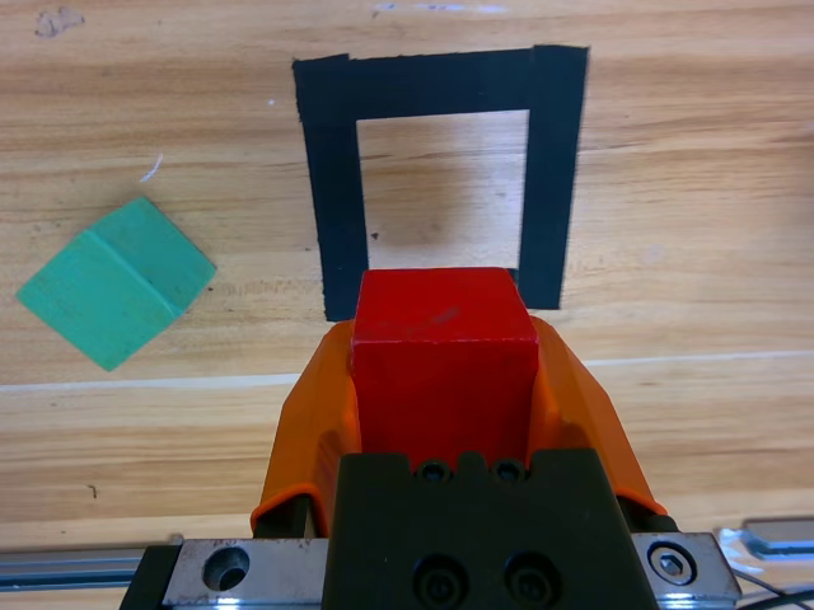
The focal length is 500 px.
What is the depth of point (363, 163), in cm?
18.8
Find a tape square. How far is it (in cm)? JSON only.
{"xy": [328, 178], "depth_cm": 19.1}
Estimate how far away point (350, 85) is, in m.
0.176
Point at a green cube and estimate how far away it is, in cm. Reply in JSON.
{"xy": [116, 281], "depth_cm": 16.5}
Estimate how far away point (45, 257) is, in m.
0.204
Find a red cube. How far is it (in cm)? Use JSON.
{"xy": [444, 357], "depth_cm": 10.7}
